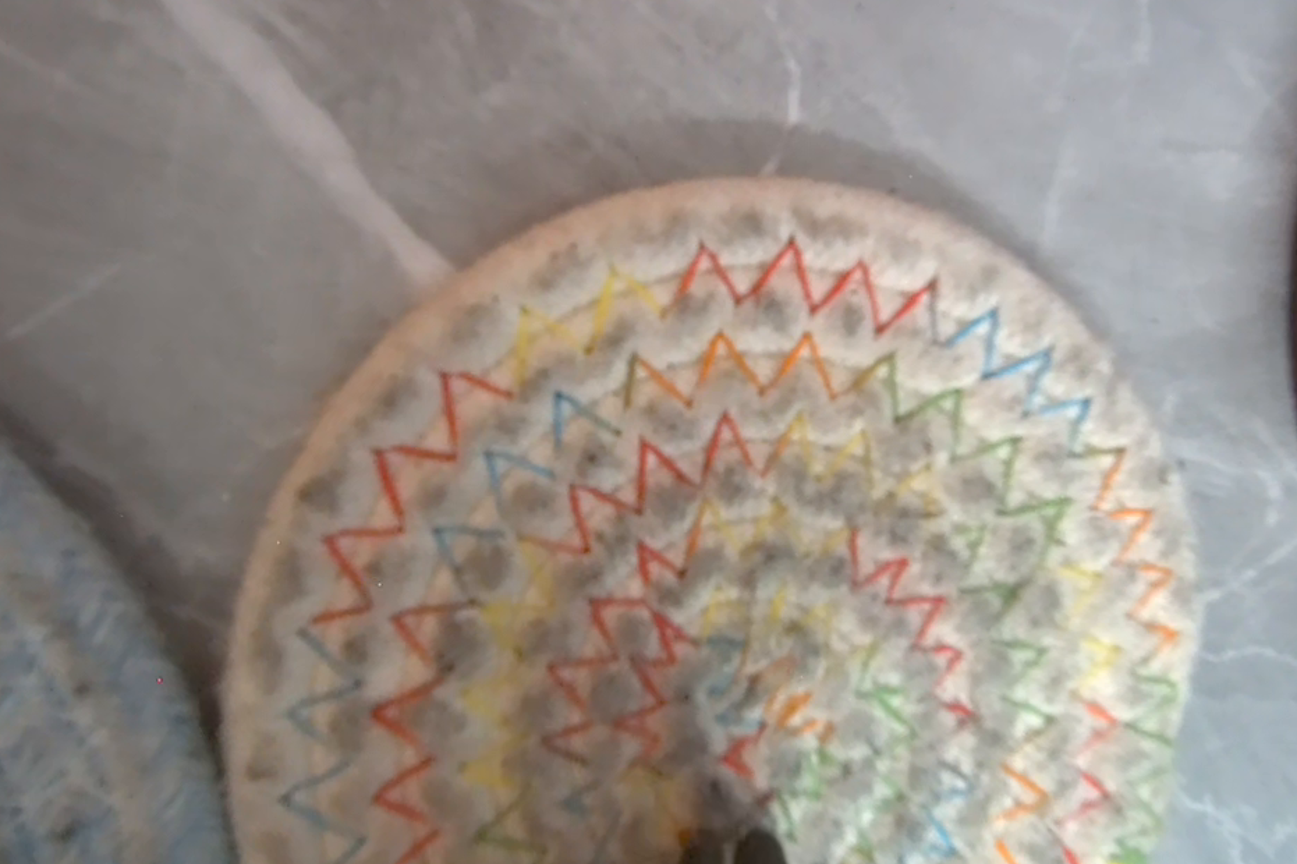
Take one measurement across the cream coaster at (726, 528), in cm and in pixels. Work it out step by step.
True size ≈ 10.0 cm
Edge pixels: (228, 751), (1191, 590)
Size in pixels = √((1191 − 228)² + (751 − 590)²) = 976 px
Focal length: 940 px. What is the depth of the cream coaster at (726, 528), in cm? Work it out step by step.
Distance = focal length × true size ÷ size in pixels = 940 × 10.0 ÷ 976 = 9.6 cm
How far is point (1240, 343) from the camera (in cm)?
11.3
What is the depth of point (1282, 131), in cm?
11.1
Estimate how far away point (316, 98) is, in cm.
9.1
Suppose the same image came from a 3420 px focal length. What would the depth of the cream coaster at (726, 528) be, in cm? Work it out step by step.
Distance = focal length × true size ÷ size in pixels = 3420 × 10.0 ÷ 976 = 35.0 cm
